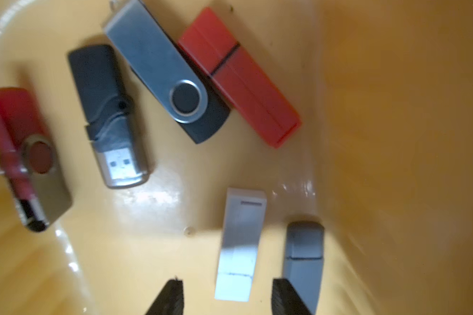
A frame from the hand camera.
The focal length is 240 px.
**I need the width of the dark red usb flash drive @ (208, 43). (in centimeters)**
My estimate is 1.6cm.

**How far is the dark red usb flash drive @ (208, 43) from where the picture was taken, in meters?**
That's 0.088m.

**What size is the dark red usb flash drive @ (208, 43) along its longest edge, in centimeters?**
Roughly 5.5cm.

